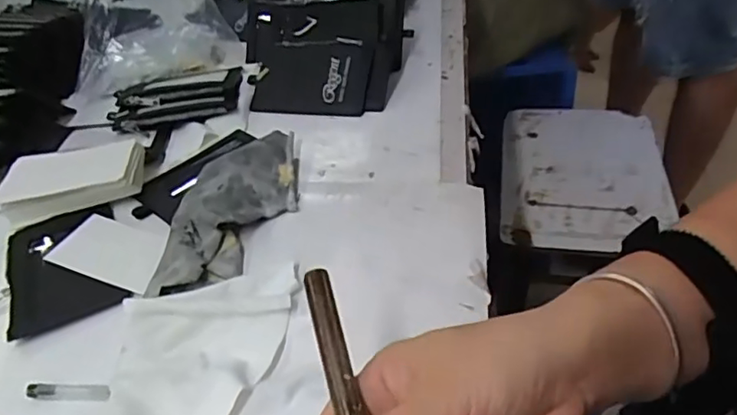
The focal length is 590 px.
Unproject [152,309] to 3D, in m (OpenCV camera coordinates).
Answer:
(-0.129, 0.061, 0.350)

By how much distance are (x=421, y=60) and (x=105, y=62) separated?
0.318 m

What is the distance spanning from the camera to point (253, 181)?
1.441 feet

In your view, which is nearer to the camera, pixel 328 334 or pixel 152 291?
pixel 328 334

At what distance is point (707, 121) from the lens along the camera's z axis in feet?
3.613

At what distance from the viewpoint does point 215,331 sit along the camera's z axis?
0.351 m

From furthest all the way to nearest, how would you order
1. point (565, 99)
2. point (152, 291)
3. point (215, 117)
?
point (565, 99), point (215, 117), point (152, 291)

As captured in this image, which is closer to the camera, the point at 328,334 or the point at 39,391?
the point at 328,334

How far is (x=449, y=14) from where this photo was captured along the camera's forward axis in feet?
2.175

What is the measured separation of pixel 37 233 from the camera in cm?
43.6

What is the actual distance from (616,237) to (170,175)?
0.594m

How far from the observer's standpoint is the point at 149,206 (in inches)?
17.80

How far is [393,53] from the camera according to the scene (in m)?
0.567

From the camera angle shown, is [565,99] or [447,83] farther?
[565,99]

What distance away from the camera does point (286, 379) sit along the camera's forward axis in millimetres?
321

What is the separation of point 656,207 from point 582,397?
2.194ft

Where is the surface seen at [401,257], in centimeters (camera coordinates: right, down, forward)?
(2.2, 3.4, 39.6)

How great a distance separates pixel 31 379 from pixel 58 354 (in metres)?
0.019

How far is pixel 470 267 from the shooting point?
0.369 meters

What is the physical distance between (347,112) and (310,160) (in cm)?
7.6

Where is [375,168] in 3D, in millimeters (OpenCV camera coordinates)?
(5, -31, 468)

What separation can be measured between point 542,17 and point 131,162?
0.716m

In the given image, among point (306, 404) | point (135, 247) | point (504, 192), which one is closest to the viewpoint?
point (306, 404)
